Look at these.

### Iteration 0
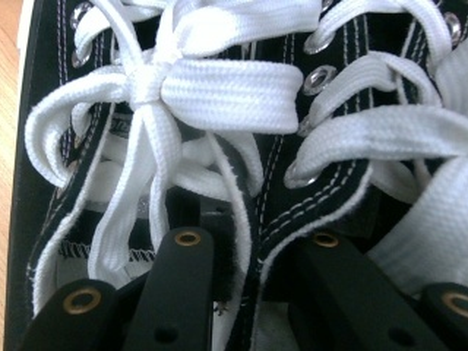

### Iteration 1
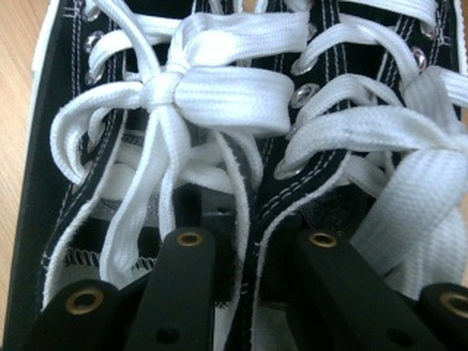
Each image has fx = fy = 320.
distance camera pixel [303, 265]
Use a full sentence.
The distance from the camera to pixel [303, 265] is 2.8 inches.

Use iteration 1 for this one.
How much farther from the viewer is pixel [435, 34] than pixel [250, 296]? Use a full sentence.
The depth offset of pixel [435, 34] relative to pixel [250, 296] is 1.1 inches.

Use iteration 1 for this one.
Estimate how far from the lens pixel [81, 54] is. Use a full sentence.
Pixel [81, 54] sits 4.2 inches from the camera.

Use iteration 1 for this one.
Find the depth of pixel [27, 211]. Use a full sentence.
The distance from the camera to pixel [27, 211] comes out to 3.9 inches.

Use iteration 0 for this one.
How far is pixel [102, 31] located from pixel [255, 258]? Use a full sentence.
From pixel [102, 31] to pixel [255, 258] it is 3.0 inches.

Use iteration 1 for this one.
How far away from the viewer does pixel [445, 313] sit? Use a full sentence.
Pixel [445, 313] sits 2.3 inches from the camera.

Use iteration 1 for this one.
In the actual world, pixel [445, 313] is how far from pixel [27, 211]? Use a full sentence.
The straight-line distance between pixel [445, 313] and pixel [27, 211] is 4.4 inches.

